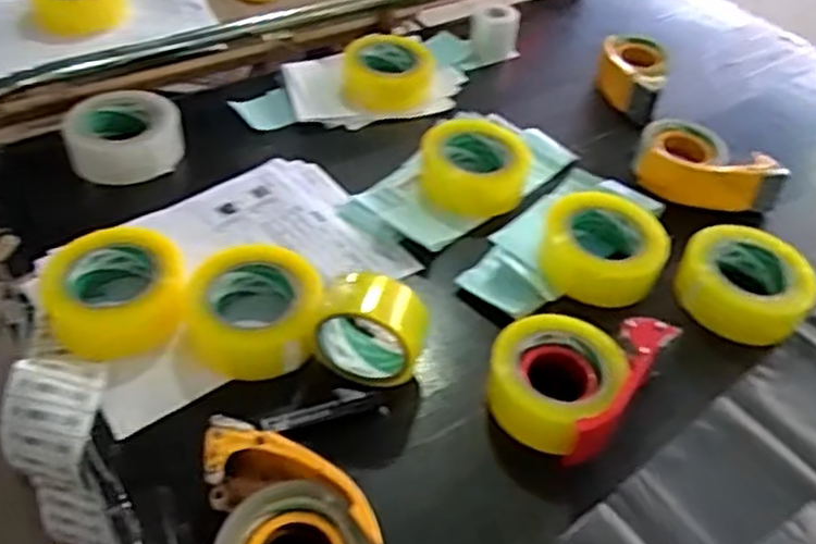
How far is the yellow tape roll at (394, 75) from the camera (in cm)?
105.7
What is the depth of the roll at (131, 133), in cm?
89.2
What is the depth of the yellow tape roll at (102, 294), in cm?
72.6
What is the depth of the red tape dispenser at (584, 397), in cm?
70.0
